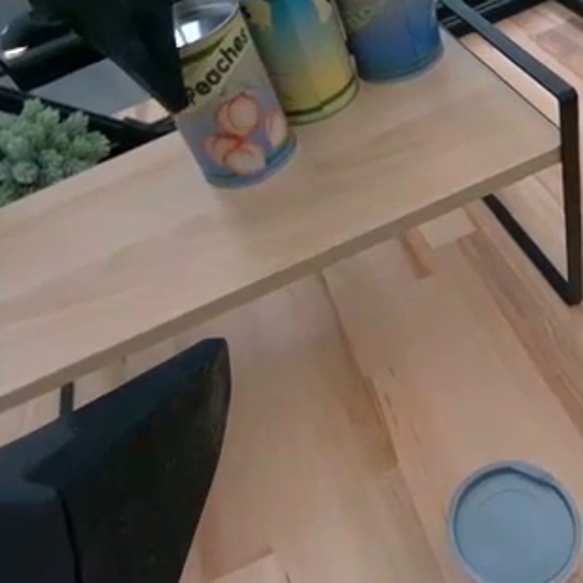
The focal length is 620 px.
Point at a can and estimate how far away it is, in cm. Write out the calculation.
Location: (233, 95)
Opposite edges: (182, 0), (255, 183)
Size in pixels = sqrt((255 - 182)**2 + (183 - 0)**2) = 197 px
Physical size ~ 11.6 cm
Distance = focal length * physical size / size in pixels = 620 * 11.6 / 197 = 36.5 cm
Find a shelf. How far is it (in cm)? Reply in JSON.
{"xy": [335, 195], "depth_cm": 36.3}
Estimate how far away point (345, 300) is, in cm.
50.5
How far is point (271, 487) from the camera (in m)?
0.41
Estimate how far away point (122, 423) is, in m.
0.07
